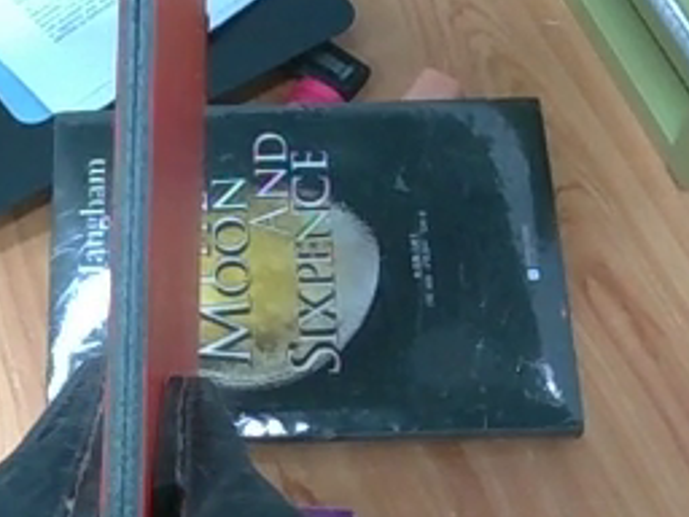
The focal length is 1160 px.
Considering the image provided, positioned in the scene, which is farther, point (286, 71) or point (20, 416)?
point (286, 71)

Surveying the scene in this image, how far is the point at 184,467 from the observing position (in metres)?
0.10

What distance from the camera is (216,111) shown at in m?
0.52

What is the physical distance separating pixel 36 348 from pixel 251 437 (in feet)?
0.37

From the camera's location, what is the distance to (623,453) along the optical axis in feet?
1.60

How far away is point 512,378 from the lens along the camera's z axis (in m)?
0.48

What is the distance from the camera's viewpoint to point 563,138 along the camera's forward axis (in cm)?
55.7

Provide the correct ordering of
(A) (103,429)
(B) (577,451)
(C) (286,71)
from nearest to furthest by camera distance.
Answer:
1. (A) (103,429)
2. (B) (577,451)
3. (C) (286,71)

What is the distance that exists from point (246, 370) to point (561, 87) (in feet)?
0.70

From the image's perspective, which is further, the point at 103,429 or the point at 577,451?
the point at 577,451

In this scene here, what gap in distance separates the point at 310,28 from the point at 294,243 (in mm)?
119

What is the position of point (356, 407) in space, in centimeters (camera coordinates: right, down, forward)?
(0.3, 6.0, 47.0)

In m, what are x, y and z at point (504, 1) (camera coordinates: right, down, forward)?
(0.078, -0.129, 0.593)

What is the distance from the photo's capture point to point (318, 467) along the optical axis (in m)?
0.48

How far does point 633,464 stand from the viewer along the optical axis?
487 millimetres

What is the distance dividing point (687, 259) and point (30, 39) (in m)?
0.32

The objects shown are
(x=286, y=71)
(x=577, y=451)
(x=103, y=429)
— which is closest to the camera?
(x=103, y=429)

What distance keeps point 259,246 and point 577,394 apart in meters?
0.14

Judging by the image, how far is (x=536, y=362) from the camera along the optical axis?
48.0 centimetres

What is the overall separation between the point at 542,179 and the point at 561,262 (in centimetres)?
3.9

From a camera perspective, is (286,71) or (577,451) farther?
(286,71)

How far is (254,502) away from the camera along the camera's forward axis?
0.10 meters

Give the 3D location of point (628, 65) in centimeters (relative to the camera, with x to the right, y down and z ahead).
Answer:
(12.9, -8.9, 55.4)
